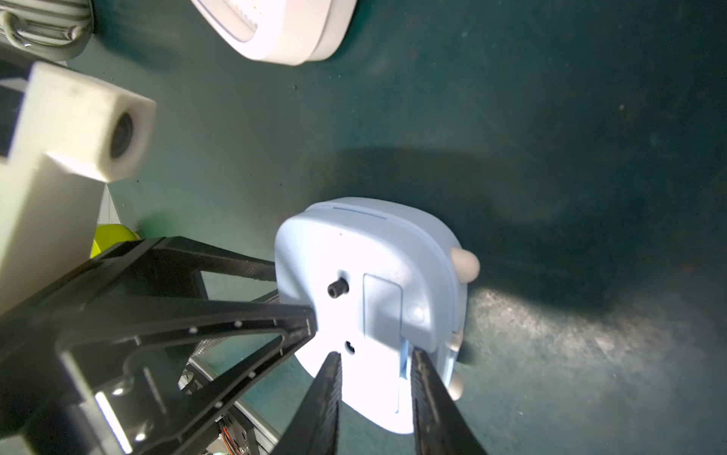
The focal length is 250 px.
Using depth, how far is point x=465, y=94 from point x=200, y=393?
It's about 0.164 m.
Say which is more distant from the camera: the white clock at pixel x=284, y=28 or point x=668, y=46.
The white clock at pixel x=284, y=28 is more distant.
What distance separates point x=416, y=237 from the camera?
The camera is 0.096 m from point x=416, y=237.
